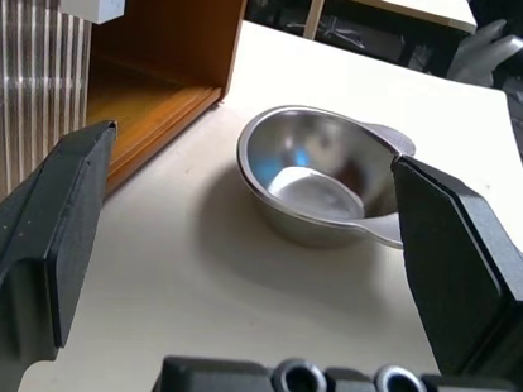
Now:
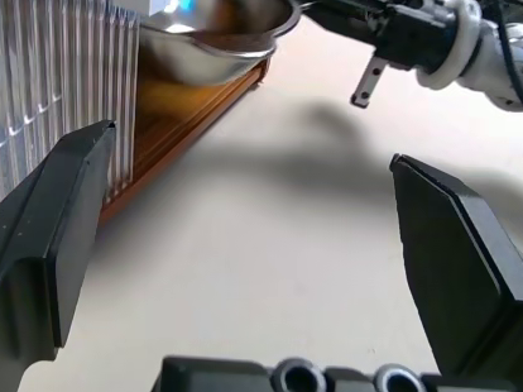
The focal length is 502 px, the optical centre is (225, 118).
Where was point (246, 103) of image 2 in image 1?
[205, 124]
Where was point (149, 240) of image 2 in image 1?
[97, 260]
